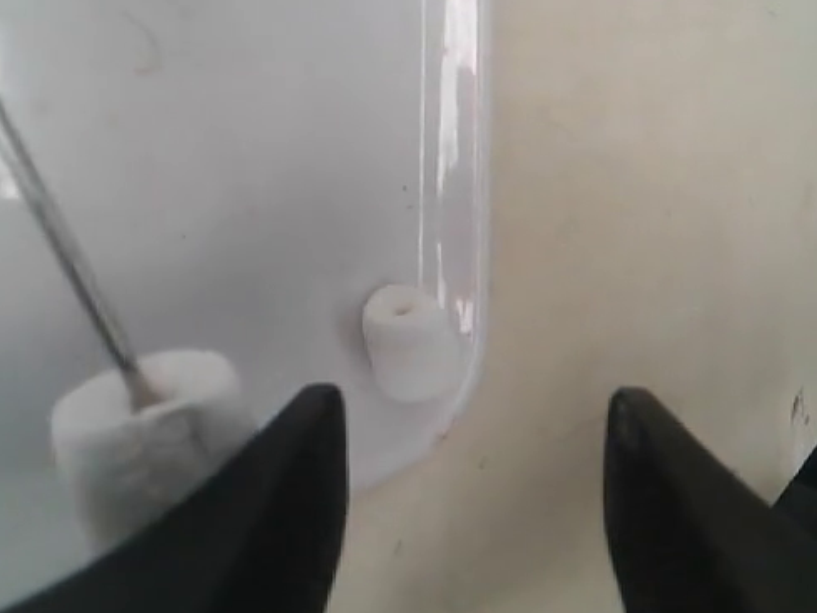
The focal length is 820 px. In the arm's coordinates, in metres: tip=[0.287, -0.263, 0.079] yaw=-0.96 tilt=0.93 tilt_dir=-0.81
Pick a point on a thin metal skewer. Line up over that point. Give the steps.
Thin metal skewer: at (10, 146)
Going straight down, the gripper lands at: (170, 328)
Gap right in the picture ≈ -0.024 m
Gap up in the picture ≈ 0.039 m
Picture right, in the arm's axes = (cos(yaw), sin(yaw)) = (cos(-0.96), sin(-0.96)) = (0.574, -0.819)
Picture up, in the arm's axes = (-sin(yaw), cos(yaw)) = (0.819, 0.574)
Move = gap right × picture right + gap up × picture up = -0.024 × (0.574, -0.819) + 0.039 × (0.819, 0.574) = (0.018, 0.042) m
Target = tip + move = (0.287, -0.263) + (0.018, 0.042) = (0.305, -0.221) m
Distance to move = √(0.018² + 0.042²) = 0.046 m
Lined up before the move (within 0.02 m)? 0.046 ≥ 0.02, so no
